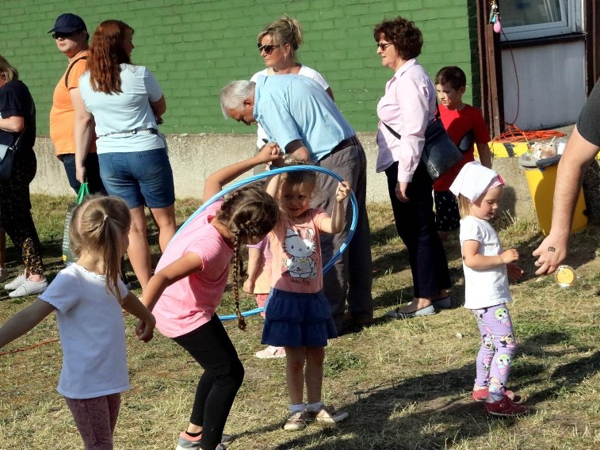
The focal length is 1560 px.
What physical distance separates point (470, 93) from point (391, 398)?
750 cm

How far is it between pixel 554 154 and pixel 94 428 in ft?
27.1

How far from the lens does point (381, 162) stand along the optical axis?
1110 cm

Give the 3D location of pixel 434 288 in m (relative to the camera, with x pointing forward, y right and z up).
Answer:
(11.07, 0.96, -0.45)

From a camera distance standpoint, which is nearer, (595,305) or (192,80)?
(595,305)

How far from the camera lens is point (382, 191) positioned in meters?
17.1

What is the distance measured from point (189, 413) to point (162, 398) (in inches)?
21.2

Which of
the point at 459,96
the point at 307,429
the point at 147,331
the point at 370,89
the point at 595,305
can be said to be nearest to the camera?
the point at 147,331

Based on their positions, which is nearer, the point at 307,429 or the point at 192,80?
the point at 307,429

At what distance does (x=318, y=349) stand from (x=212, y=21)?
458 inches

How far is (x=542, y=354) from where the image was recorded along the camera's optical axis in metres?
9.24

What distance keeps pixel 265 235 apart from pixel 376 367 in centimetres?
249

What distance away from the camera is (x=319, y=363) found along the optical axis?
306 inches

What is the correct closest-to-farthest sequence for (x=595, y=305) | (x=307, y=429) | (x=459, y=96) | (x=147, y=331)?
(x=147, y=331), (x=307, y=429), (x=595, y=305), (x=459, y=96)

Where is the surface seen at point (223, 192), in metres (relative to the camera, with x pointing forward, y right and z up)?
(7.38, -0.36, 0.15)

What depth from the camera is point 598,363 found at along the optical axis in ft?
29.1

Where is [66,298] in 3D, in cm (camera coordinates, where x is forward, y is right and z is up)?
(598, -90, -28)

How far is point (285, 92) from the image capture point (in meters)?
9.48

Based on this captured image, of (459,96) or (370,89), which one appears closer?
(459,96)

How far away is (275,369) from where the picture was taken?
954 cm

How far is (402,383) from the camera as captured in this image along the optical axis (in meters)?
8.90

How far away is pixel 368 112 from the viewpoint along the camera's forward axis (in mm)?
16993

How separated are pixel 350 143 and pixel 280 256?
2.41 meters
